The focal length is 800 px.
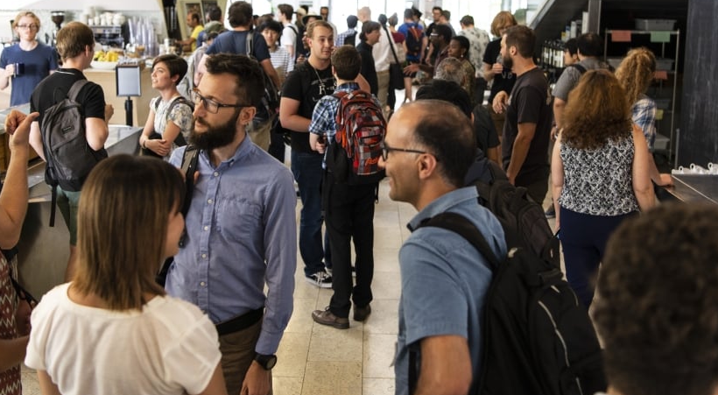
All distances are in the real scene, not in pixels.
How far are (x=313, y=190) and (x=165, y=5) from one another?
9787 millimetres

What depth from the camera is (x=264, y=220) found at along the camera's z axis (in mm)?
2527

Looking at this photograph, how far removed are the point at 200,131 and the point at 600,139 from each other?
213cm

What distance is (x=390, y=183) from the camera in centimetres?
222

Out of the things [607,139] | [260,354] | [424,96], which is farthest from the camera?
[424,96]

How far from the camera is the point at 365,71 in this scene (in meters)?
7.11

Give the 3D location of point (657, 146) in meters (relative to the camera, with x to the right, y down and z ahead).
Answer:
(3.38, -0.58, 9.01)

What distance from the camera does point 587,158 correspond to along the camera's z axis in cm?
394

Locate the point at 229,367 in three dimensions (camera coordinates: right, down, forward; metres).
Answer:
(-0.41, 0.55, 2.57)

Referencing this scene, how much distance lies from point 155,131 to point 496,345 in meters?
4.12

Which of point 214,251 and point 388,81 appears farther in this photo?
point 388,81

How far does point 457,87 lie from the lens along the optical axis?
173 inches

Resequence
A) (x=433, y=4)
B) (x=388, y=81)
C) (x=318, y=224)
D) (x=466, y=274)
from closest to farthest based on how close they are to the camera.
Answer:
(x=466, y=274), (x=318, y=224), (x=388, y=81), (x=433, y=4)

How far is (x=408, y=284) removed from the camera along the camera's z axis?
1.85 metres

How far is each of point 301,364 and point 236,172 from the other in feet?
7.09

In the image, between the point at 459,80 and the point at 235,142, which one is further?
the point at 459,80

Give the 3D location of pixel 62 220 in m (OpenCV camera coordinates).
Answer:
(-1.75, 0.13, 4.73)

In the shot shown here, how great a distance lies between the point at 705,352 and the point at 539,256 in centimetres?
135

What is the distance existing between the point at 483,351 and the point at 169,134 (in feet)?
11.5

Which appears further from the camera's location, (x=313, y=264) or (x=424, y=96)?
(x=313, y=264)

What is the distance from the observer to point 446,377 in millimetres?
1772

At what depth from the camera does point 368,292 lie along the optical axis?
5.05 meters

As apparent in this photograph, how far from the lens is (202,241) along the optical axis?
2.48m
